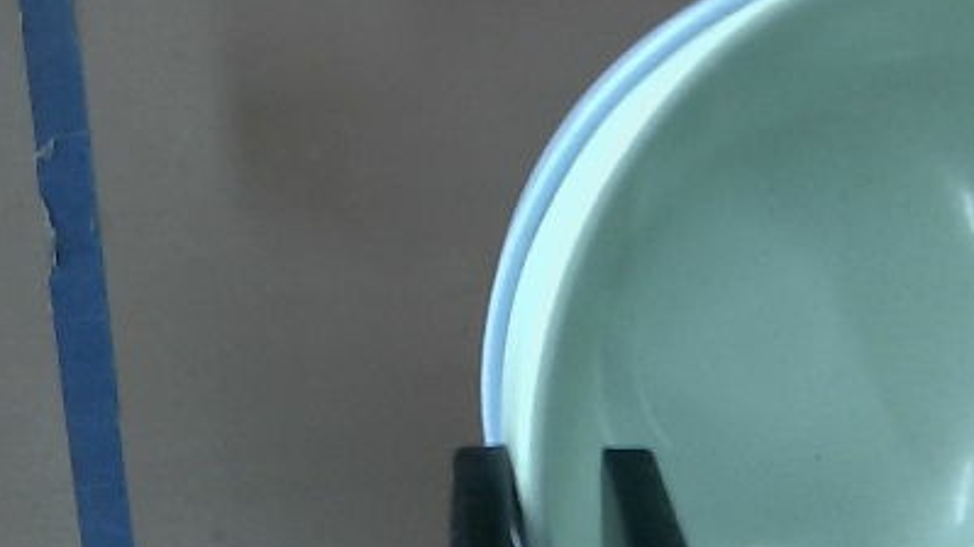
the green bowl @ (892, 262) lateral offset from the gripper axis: 69 millimeters right
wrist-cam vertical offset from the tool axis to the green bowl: 22 millimeters up
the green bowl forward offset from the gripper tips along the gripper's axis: 63 millimeters
